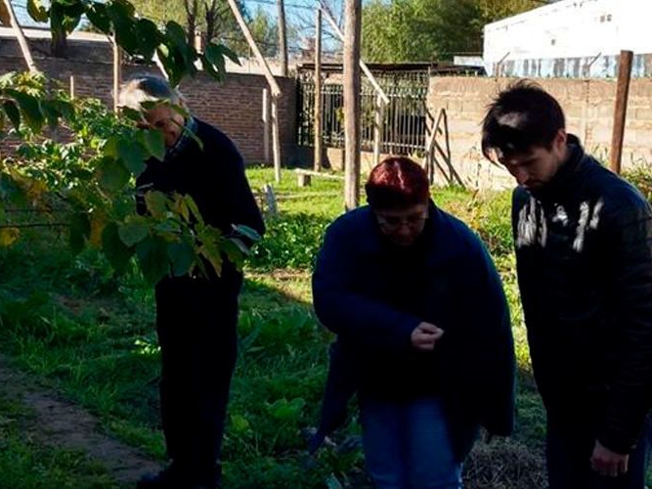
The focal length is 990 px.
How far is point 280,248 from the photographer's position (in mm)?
9151

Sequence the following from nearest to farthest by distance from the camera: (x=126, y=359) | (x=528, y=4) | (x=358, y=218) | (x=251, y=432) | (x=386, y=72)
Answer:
1. (x=358, y=218)
2. (x=251, y=432)
3. (x=126, y=359)
4. (x=386, y=72)
5. (x=528, y=4)

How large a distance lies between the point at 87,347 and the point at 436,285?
146 inches

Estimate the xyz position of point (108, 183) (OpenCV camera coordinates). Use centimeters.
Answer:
(-42, -12, 196)

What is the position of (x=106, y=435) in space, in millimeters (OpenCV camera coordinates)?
(-1013, 882, 4612)

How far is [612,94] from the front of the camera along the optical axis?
1265 centimetres

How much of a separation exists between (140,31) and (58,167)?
5450 mm

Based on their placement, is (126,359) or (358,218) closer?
(358,218)

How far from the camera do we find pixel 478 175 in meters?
15.5

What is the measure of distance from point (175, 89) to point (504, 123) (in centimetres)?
108

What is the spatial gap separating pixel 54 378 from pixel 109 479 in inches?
60.2

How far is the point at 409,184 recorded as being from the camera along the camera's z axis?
2664 millimetres

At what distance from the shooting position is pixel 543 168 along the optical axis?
7.94 feet

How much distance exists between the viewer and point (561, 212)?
2453 mm

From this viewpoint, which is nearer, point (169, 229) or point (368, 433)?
point (169, 229)

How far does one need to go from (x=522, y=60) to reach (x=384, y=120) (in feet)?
45.5

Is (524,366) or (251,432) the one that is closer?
(251,432)

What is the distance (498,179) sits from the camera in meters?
14.8

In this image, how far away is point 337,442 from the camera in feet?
13.9

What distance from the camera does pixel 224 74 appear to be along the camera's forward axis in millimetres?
2406

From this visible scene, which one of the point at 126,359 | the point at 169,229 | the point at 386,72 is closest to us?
the point at 169,229

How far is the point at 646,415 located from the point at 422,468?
2.50 ft

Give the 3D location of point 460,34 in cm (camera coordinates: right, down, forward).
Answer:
(603, -937, 4384)
